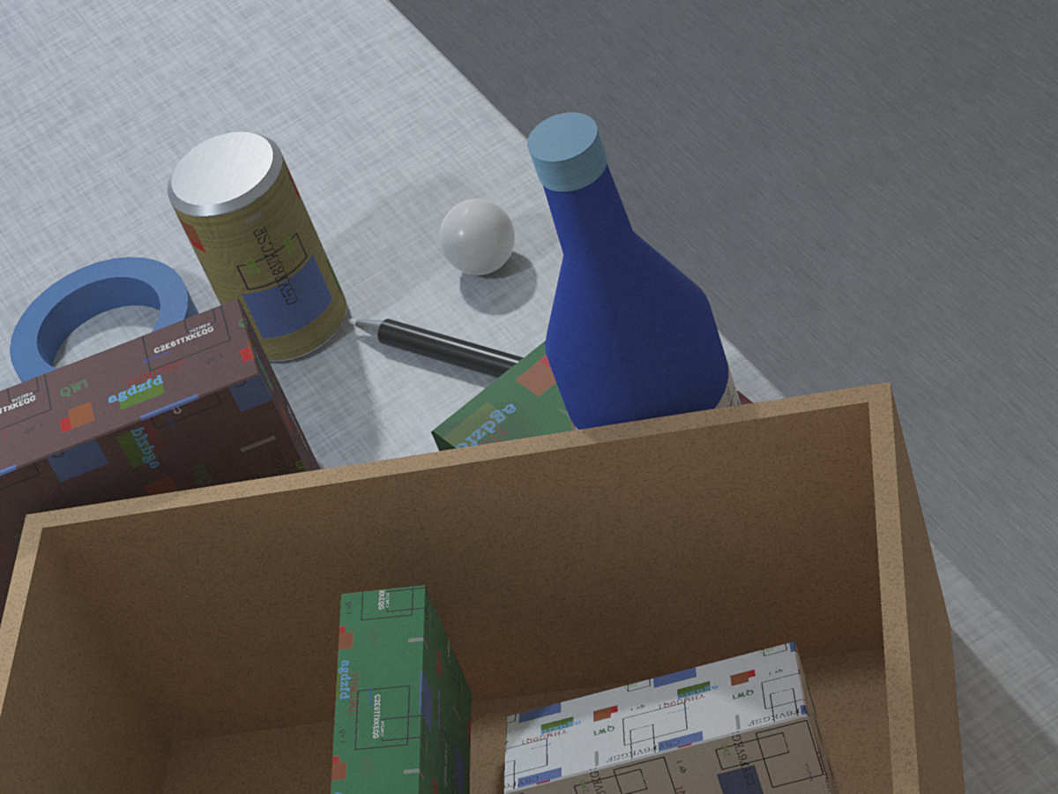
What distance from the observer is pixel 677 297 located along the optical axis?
115.8 centimetres

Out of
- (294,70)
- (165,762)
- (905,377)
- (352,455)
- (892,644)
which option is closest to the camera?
(892,644)

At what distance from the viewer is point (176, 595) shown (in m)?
1.251

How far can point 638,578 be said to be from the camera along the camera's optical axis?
4.030 feet

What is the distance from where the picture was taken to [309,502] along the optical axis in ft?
3.937

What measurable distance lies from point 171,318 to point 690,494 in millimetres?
449

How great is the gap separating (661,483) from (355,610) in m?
0.146

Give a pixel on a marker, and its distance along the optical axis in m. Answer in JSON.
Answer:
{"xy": [438, 346], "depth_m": 1.468}

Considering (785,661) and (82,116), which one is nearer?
(785,661)

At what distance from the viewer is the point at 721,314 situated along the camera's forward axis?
2505 mm

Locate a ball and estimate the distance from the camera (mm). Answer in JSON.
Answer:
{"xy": [477, 236], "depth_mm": 1488}

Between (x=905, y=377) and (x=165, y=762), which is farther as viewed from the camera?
(x=905, y=377)

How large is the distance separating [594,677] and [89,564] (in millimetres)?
246

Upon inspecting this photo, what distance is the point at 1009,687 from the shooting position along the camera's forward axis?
1.227 m

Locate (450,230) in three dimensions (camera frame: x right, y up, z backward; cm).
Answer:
(-4.4, 9.3, -149.4)

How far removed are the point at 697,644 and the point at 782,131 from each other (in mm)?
1461

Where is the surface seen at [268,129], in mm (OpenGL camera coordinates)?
(-162, 167, -1666)

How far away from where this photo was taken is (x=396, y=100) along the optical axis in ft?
5.420

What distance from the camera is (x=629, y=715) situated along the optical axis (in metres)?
1.138
